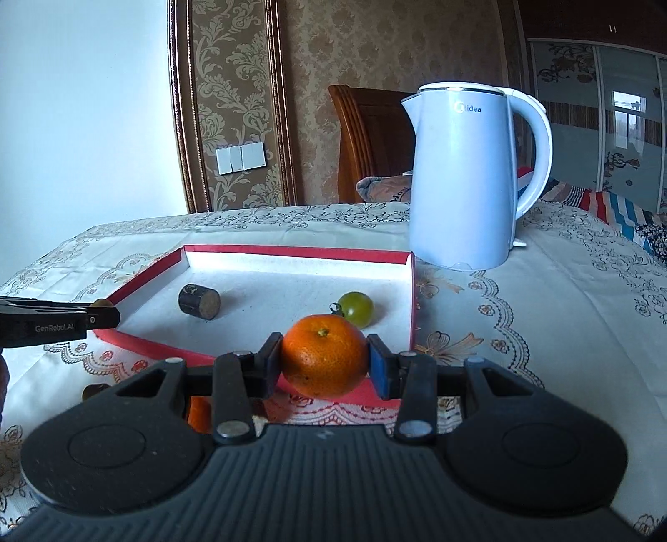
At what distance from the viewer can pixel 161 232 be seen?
60.9 cm

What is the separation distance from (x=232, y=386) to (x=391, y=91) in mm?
1540

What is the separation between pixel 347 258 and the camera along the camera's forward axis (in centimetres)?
35.7

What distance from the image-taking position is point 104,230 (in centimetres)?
70.7

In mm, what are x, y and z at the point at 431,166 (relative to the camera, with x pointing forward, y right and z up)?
(357, 133, 120)

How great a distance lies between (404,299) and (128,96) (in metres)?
1.03

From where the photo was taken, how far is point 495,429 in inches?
1.98

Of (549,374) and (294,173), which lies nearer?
(549,374)

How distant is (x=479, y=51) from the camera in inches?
65.89

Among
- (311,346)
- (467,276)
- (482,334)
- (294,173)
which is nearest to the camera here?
(311,346)

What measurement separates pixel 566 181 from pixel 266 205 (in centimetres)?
324.8

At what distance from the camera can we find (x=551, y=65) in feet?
6.98

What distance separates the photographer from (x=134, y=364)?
24.5 cm

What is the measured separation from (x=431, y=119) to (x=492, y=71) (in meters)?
2.32

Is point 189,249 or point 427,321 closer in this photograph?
point 427,321

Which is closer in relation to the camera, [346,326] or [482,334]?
[346,326]

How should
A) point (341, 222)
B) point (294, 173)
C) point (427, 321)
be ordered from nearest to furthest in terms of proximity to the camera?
point (427, 321) → point (341, 222) → point (294, 173)

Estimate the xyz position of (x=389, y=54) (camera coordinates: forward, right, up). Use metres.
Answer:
(1.278, 0.327, 1.042)

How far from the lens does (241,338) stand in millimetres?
277

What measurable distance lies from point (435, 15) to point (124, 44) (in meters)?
1.70

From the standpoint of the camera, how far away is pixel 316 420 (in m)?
0.19

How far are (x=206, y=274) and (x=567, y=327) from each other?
435 mm

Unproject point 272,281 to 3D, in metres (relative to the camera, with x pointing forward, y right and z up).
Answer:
(0.368, -0.061, -0.021)
